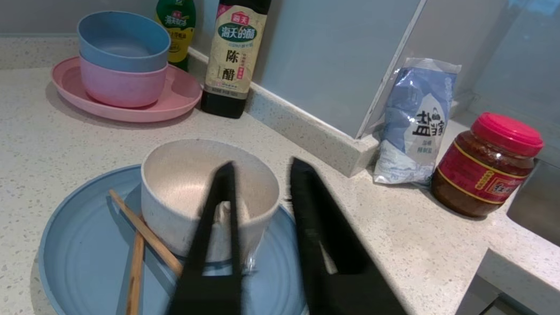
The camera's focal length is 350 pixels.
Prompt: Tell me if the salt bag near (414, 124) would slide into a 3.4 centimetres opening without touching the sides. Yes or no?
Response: No.

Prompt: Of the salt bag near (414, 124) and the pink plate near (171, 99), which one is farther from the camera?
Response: pink plate

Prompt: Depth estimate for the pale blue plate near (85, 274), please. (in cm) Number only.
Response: 24.3

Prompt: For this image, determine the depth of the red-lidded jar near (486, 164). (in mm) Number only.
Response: 391

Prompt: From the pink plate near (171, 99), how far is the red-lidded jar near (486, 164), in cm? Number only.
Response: 41.1

